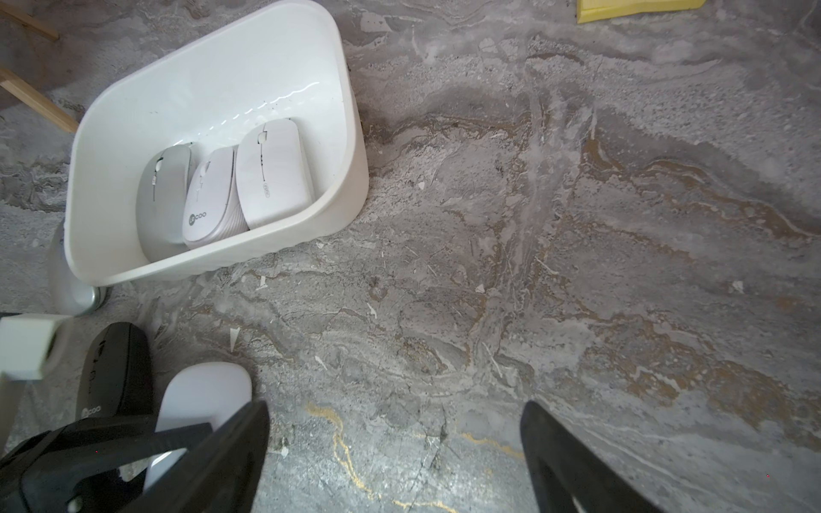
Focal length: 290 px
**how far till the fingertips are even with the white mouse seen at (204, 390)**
8.9 cm

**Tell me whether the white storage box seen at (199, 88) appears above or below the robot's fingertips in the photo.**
above

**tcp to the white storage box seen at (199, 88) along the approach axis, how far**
22.8 cm

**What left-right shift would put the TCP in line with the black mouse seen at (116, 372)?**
left by 23.2 cm

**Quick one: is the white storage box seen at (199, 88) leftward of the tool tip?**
yes

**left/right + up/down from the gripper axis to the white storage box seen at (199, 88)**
left by 17.7 cm, up by 9.6 cm

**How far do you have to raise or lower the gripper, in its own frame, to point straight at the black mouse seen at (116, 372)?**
down by 10.2 cm

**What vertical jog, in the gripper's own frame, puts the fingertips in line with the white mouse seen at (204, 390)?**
down by 9.8 cm

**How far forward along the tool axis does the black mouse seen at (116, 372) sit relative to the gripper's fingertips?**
10.7 cm

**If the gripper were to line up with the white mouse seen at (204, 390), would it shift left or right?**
left

